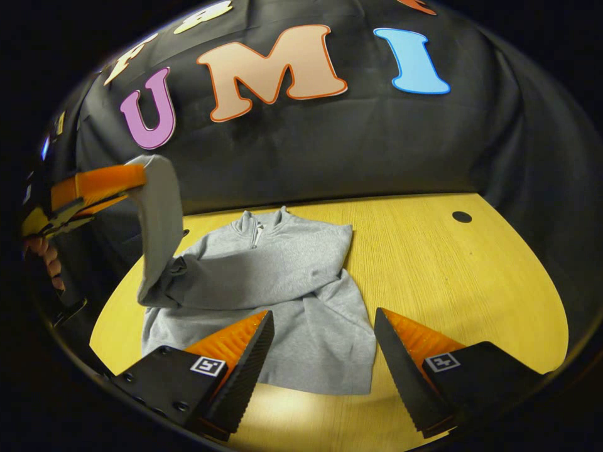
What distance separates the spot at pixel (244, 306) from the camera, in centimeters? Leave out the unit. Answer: 29.6
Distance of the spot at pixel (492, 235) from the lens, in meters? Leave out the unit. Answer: 0.305
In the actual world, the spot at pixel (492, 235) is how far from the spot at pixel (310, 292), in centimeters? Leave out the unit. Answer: 43.1
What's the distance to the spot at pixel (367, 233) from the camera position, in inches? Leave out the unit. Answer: 16.4
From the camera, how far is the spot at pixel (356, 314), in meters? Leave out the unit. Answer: 0.243
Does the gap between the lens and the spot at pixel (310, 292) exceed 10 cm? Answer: Yes
